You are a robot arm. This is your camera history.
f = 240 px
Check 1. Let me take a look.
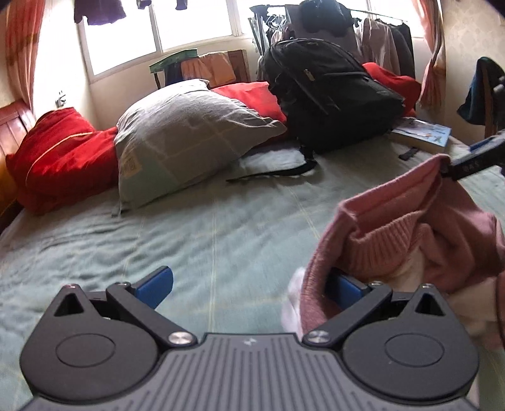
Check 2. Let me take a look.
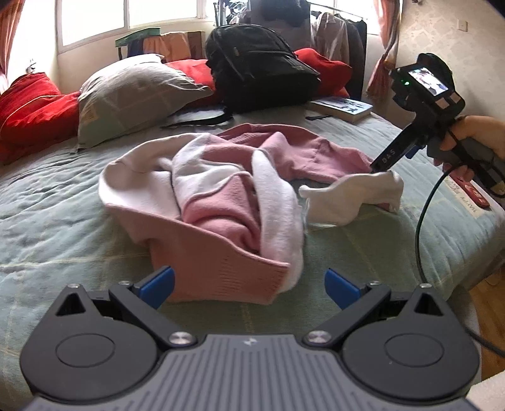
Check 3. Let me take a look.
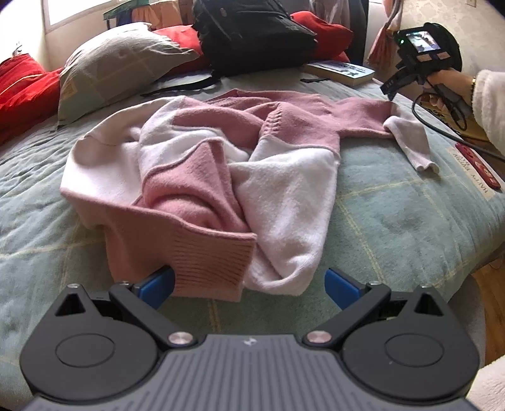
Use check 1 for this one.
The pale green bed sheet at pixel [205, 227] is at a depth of 40.9 centimeters.
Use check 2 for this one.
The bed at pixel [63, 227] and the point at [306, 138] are 49.4 centimeters apart.
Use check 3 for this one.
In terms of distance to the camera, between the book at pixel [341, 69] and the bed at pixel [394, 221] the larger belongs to the book.
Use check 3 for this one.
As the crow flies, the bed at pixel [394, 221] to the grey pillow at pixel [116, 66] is 73.3 centimeters.
